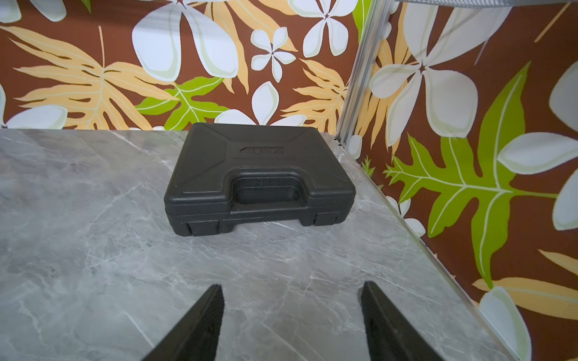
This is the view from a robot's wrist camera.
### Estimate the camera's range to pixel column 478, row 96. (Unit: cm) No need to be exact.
27 centimetres from the camera.

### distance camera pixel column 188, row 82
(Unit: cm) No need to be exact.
Somewhere near 43 centimetres.

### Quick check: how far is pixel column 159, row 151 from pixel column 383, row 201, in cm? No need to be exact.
About 42 centimetres.

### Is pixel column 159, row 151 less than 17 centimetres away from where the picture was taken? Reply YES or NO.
NO

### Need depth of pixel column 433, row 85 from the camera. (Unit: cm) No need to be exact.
I'd estimate 33 centimetres.

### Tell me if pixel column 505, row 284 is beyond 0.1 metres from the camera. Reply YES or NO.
YES

